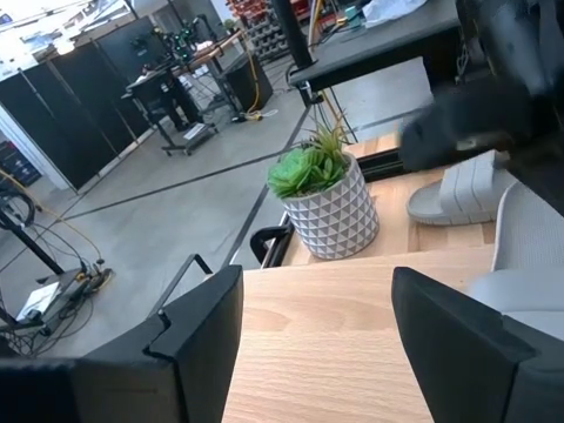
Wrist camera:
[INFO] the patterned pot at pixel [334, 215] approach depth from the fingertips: 42cm
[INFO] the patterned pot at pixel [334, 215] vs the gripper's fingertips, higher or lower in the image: higher
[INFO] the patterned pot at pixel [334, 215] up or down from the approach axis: down
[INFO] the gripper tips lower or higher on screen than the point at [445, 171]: lower
